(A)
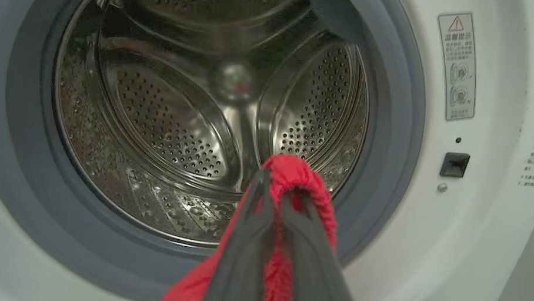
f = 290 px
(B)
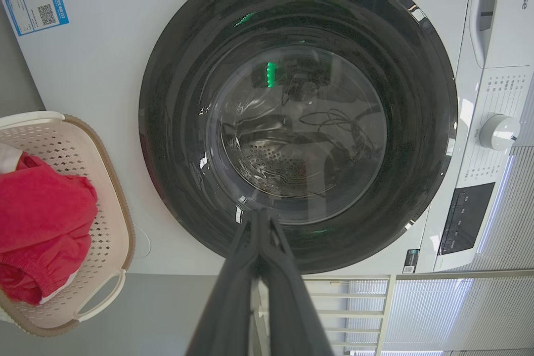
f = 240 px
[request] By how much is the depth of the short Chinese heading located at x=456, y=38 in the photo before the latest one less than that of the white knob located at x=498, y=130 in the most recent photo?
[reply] 11.9 cm
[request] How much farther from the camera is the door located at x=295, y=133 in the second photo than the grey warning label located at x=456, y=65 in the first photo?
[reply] 19.3 cm
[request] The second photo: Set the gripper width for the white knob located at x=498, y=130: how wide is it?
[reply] about 4.8 cm
